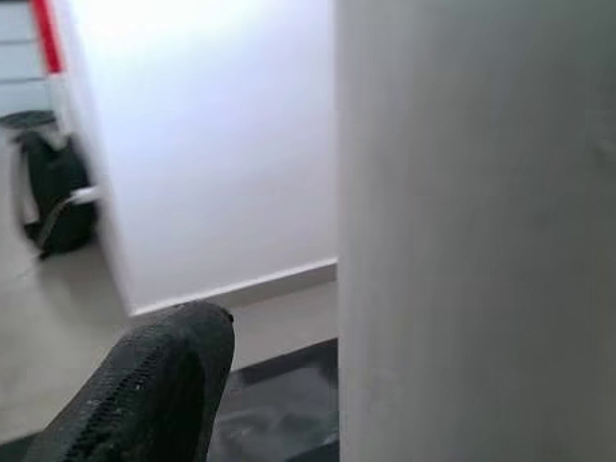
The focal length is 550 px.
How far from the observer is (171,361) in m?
0.073

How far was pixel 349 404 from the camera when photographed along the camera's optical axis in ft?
0.195

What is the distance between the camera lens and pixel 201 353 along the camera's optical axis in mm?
80

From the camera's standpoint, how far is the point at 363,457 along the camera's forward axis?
0.059 m

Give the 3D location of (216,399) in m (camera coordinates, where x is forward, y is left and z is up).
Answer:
(0.085, 0.014, -0.027)

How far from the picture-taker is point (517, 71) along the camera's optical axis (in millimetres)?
37

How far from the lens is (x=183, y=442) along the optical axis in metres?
0.073

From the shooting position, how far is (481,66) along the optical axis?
0.122ft

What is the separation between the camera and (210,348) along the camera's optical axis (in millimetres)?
83

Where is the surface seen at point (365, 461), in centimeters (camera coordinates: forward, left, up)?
(5.9, -0.6, -2.6)

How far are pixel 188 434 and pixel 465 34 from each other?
0.062 metres

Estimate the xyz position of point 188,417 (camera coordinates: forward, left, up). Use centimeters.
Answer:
(7.4, 1.7, -2.6)

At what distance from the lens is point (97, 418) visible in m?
0.062
